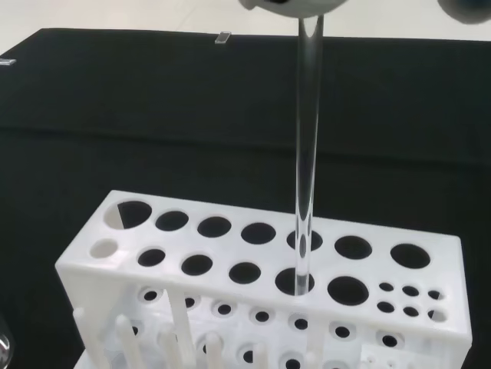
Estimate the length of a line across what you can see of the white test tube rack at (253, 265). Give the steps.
Real size ≈ 22.8 cm
Edges: (61, 280), (464, 280)
Size in the image = 464 − 61 = 403 px
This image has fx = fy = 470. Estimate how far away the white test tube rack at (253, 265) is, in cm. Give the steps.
Distance = focal length × real size ÷ size in the image = 470 × 22.8 ÷ 403 = 26.6 cm
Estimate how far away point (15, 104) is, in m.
0.622
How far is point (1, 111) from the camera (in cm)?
60.8
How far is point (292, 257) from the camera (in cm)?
26.8
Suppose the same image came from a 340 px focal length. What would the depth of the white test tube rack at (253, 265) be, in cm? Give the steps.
Distance = focal length × real size ÷ size in the image = 340 × 22.8 ÷ 403 = 19.2 cm
